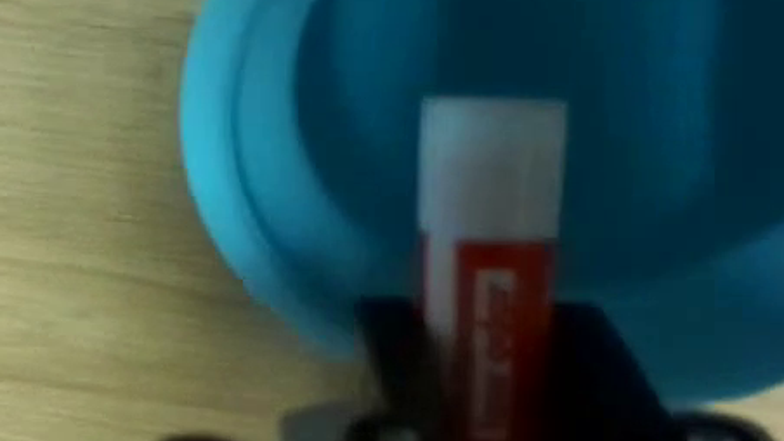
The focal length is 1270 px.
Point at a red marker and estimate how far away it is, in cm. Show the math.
Pixel: (488, 207)
Endpoints: (425, 321), (551, 328)
Size in the image = sqrt((551 - 425)**2 + (328 - 321)**2) = 126 px
Real size ~ 1.6 cm
Depth = focal length * real size / size in the image = 1270 * 1.6 / 126 = 16.1 cm
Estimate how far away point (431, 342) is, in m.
0.154
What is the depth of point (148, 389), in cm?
31.3
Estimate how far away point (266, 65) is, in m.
0.158
